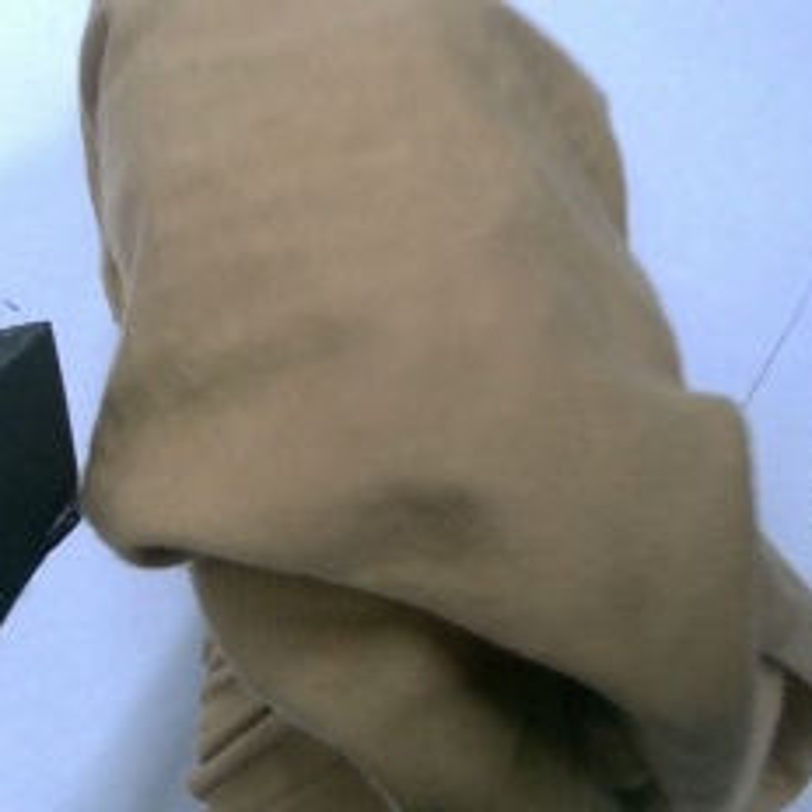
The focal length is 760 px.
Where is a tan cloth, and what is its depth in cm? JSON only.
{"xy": [400, 680], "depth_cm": 6.0}
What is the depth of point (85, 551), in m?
0.157
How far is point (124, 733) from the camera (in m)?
0.146
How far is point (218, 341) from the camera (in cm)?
7.5
